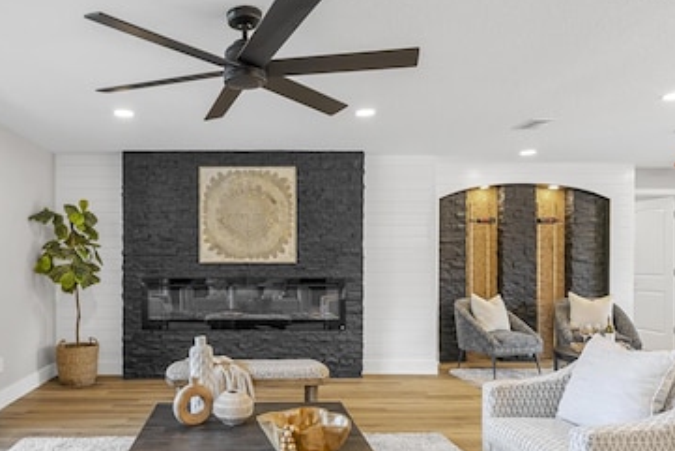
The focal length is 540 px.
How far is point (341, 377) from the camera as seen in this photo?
553cm

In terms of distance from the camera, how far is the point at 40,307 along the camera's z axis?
4.88m

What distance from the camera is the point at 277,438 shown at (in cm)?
207

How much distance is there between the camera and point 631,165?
277 inches

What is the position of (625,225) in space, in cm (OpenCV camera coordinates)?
(330, 4, 700)

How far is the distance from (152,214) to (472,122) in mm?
3148

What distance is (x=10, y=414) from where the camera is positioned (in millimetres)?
3781

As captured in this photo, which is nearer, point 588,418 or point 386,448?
point 588,418

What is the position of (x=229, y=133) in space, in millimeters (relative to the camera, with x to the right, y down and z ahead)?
(-1001, -813, 4791)

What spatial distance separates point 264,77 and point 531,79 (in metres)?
2.04

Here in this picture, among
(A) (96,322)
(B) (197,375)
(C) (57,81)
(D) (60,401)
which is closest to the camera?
(B) (197,375)

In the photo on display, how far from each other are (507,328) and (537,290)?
1.03m

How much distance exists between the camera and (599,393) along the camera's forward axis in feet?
8.43

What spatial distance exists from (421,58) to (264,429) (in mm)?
2221

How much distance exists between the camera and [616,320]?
6.40 m

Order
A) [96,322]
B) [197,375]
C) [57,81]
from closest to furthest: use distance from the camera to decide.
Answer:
[197,375]
[57,81]
[96,322]

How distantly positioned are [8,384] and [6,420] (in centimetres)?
60

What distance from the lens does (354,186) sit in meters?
5.74

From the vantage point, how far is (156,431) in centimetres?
223

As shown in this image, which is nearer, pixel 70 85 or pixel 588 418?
pixel 588 418

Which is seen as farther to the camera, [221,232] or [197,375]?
[221,232]

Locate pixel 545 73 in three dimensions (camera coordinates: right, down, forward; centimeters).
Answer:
(122, -91, 363)

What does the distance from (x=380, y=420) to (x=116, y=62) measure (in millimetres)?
3099
